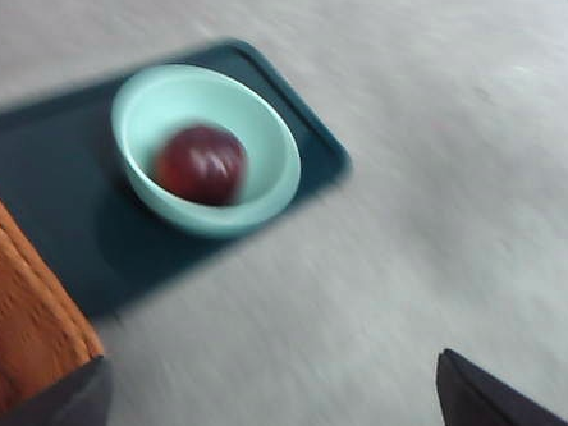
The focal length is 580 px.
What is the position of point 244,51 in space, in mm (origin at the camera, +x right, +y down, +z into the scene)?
(-35, -144, 525)

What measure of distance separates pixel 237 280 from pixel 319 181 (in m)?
0.12

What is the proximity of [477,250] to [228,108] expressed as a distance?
9.87 inches

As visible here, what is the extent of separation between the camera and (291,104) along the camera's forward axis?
0.51 meters

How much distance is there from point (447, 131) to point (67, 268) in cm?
39.4

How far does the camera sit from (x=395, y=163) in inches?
20.95

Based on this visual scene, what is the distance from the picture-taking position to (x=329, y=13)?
2.035 ft

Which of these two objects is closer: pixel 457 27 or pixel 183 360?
pixel 183 360

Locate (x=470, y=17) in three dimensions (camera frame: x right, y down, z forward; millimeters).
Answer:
(229, -241, 730)

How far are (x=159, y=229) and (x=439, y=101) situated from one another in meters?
0.35

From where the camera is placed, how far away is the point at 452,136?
0.59 metres

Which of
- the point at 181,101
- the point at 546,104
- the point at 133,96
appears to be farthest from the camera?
the point at 546,104

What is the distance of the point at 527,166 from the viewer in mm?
607

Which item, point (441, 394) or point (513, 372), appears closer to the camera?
point (441, 394)

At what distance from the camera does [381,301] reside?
1.447 ft

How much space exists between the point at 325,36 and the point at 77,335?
42.1cm

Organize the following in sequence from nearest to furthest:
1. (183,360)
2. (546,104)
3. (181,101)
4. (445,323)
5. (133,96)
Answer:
(183,360), (133,96), (181,101), (445,323), (546,104)

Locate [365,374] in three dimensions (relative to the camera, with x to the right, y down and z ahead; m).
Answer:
(0.056, 0.112, 0.401)

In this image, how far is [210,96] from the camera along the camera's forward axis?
1.411 ft

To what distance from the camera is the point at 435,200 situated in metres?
0.53

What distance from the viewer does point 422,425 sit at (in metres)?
0.40

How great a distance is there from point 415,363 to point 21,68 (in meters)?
0.36

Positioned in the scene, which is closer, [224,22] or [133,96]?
[133,96]
